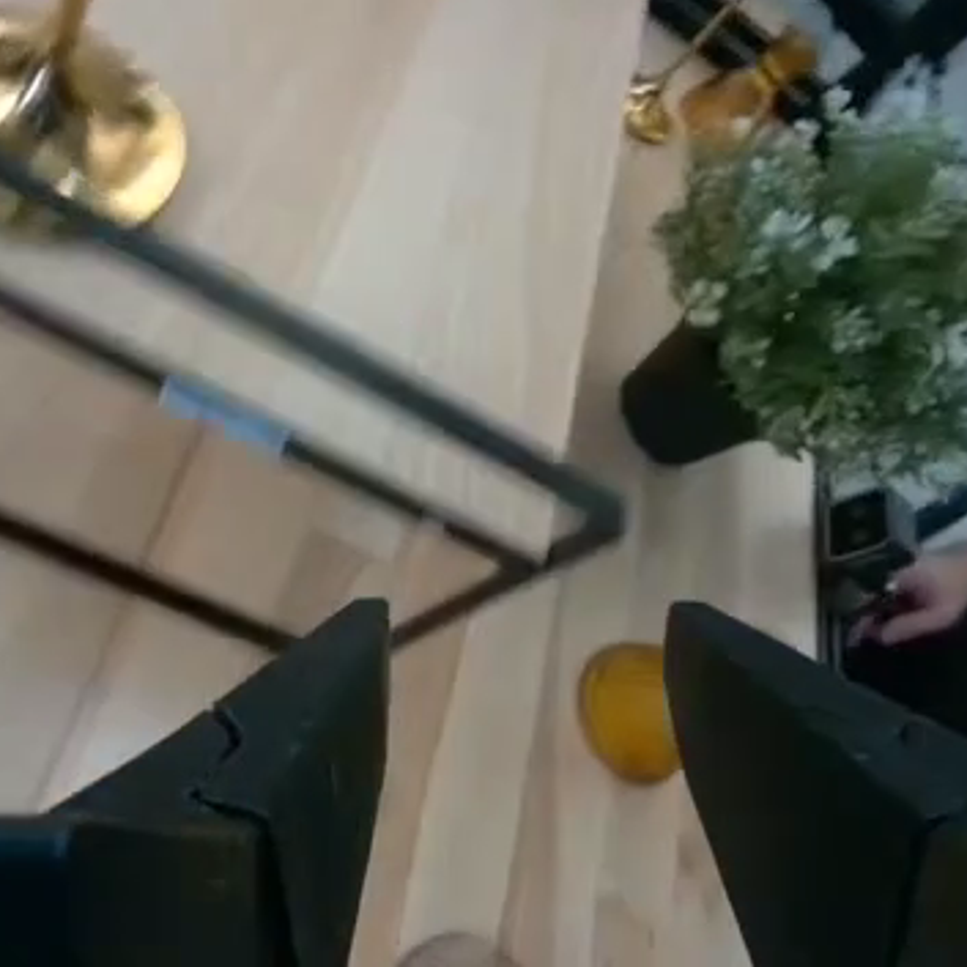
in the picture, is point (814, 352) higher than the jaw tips yep
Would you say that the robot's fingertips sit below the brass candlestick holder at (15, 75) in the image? yep
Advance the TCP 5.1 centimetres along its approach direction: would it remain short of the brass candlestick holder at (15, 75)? yep
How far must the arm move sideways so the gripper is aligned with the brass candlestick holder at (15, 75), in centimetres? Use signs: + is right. -10.5
